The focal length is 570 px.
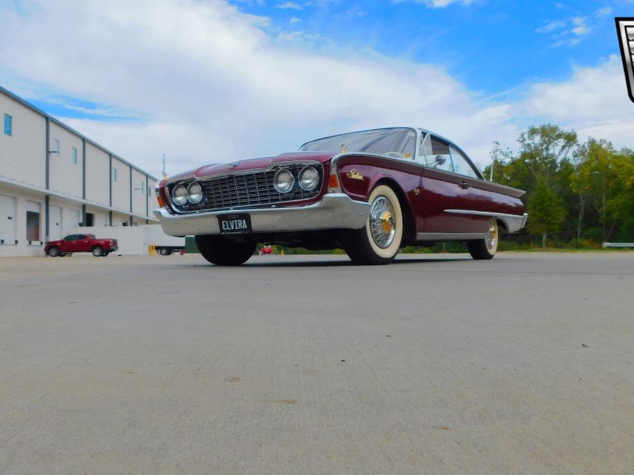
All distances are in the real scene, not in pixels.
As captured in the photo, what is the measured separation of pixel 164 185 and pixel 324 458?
6.25m

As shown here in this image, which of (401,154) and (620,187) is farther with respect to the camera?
(620,187)

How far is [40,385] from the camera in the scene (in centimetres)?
160

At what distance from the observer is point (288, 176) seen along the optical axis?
19.7 feet

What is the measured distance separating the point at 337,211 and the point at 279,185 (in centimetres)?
75

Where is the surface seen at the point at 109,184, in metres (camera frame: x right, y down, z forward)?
(-14.34, -3.67, 39.34)

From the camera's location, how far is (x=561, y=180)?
2107 inches

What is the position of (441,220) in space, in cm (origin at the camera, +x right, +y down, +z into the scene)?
(162, -23, 741)

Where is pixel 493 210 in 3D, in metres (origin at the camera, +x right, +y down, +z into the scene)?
(2.78, -0.43, 9.03)

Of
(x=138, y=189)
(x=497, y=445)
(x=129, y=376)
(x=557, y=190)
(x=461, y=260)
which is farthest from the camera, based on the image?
(x=557, y=190)

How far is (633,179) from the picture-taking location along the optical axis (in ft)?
144

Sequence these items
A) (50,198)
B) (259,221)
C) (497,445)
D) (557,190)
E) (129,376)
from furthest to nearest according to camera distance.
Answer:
(557,190)
(50,198)
(259,221)
(129,376)
(497,445)

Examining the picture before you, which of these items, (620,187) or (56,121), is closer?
(56,121)

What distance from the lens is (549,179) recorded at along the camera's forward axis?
176ft

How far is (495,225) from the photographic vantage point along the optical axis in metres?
9.63

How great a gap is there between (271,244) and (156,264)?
2.19 metres

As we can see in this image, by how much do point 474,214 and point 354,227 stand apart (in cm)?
312

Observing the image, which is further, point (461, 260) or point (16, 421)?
point (461, 260)

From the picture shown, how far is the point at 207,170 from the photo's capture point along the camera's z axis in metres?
6.60

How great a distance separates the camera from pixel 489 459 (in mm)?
1090

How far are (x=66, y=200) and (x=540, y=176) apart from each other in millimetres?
39509

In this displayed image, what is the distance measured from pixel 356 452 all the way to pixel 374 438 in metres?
0.08

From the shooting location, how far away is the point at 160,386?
5.20 ft
